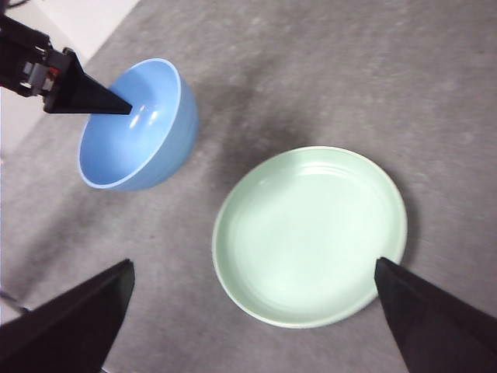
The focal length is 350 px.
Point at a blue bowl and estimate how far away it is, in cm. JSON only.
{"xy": [132, 151], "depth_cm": 40.9}
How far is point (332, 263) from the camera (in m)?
0.347
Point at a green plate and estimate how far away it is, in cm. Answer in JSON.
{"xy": [306, 224], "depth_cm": 38.0}
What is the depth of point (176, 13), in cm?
76.8
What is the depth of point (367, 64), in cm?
46.9
